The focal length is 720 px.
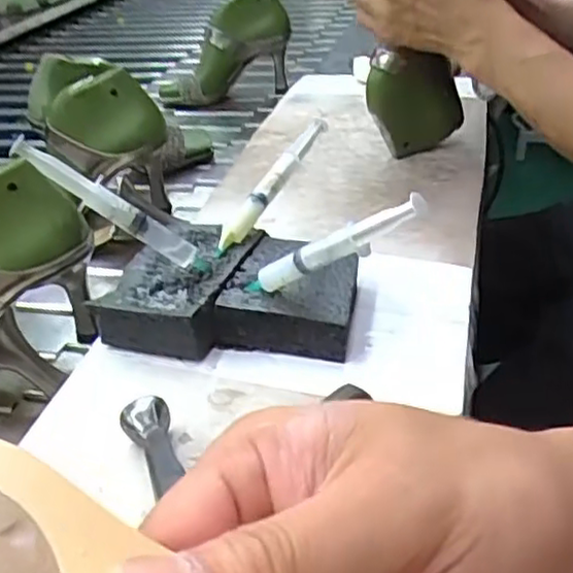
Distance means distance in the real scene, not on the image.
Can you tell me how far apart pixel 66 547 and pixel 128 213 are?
13.94 inches

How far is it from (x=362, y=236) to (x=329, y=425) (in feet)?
0.835

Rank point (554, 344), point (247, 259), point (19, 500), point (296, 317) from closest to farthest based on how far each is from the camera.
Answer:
point (19, 500)
point (296, 317)
point (247, 259)
point (554, 344)

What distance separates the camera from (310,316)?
17.90 inches

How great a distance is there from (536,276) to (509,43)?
368 millimetres

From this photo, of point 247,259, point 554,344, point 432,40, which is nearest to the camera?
point 247,259

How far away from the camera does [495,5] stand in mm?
615

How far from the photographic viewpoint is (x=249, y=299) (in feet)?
1.540

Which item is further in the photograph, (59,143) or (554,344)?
(554,344)

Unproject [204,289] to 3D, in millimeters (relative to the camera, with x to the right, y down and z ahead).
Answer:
(-55, 2, 481)

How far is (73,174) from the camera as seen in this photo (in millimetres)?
469

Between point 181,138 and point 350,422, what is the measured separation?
29.60 inches

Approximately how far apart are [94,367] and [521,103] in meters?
0.408

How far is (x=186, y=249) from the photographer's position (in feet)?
1.630

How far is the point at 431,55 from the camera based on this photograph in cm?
66.1

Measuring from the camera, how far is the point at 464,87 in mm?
880

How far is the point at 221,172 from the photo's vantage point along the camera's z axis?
0.897 meters

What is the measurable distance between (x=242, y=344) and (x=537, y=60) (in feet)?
1.134

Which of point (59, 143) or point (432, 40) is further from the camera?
point (59, 143)

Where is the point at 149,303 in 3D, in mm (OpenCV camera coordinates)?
(-91, 11, 479)

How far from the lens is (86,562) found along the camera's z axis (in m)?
0.147

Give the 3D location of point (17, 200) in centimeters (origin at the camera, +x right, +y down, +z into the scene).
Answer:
(-19.6, -6.2, 52.9)

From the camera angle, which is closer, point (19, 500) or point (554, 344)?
point (19, 500)
